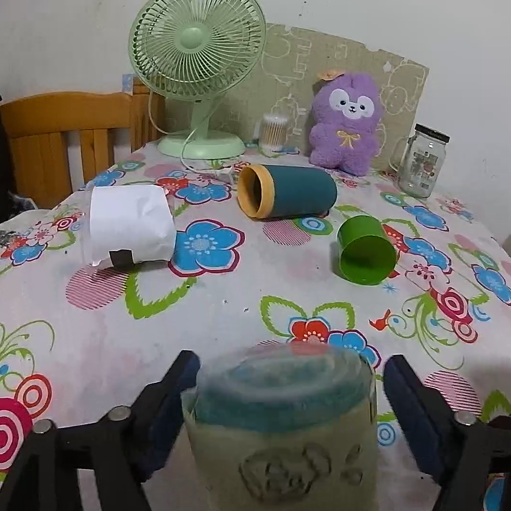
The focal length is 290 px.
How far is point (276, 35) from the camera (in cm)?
45.8
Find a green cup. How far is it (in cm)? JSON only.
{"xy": [366, 249], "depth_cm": 26.8}
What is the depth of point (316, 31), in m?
0.450
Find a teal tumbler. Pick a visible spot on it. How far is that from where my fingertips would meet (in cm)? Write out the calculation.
Where the fingertips would meet: pixel (288, 353), depth ~ 13.1 cm
Teal tumbler: pixel (286, 192), depth ~ 30.7 cm
Forward = object depth - fingertip depth = 30.7 - 13.1 = 17.6 cm
Right of the fingertips ~ -0.2 cm
Down from the fingertips ~ -12.5 cm
Straight-line distance = sqrt(forward**2 + right**2 + down**2) = sqrt(17.6**2 + (-0.2)**2 + (-12.5)**2) = 21.6 cm
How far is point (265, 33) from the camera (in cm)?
33.4
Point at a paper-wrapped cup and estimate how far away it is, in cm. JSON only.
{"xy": [129, 226], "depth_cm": 18.9}
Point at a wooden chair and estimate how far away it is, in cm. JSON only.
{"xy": [67, 135], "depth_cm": 54.6}
